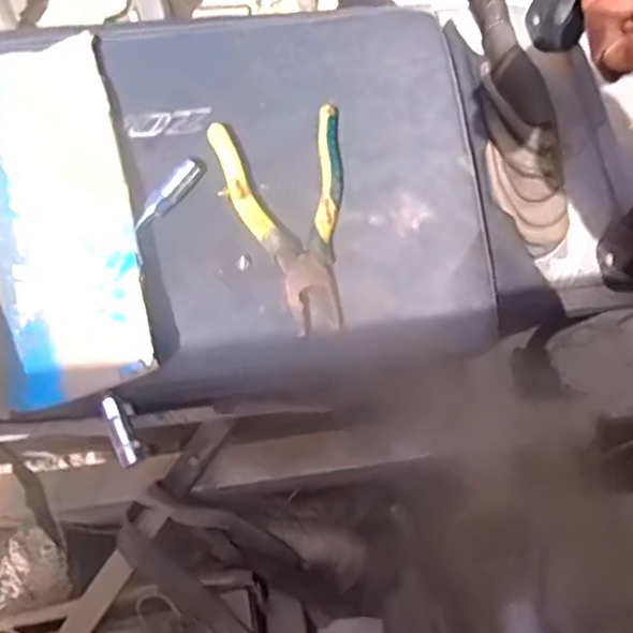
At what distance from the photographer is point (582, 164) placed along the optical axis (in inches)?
24.38

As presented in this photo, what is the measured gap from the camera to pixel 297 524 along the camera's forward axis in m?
0.692

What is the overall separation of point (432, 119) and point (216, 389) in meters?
0.283

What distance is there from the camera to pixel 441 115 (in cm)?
55.5

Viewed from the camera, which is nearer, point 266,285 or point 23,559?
point 266,285

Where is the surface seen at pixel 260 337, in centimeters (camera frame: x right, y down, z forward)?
(-4.1, 1.5, 48.7)

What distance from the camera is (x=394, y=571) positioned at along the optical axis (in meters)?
0.724

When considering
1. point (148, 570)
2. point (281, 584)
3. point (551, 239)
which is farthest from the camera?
point (281, 584)

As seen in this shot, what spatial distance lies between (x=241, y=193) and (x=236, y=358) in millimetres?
131

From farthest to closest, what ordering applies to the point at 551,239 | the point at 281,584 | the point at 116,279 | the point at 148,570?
the point at 281,584, the point at 148,570, the point at 551,239, the point at 116,279

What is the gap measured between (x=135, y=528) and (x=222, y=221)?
300 millimetres

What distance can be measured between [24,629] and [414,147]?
1.927 feet

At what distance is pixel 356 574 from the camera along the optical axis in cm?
69.2

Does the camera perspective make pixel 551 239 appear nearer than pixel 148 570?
Yes

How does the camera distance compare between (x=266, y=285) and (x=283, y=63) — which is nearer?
(x=266, y=285)

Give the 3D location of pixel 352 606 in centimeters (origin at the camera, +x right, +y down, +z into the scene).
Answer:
(3.8, 30.5, 70.2)

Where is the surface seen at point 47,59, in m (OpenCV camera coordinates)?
(-0.227, -0.217, 0.565)

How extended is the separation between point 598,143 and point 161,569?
1.857 feet

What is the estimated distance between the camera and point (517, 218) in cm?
55.4

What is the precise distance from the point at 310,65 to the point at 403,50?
82mm

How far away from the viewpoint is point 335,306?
1.601 feet

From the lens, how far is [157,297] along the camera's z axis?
1.645ft

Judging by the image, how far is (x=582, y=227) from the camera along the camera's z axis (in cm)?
58.6
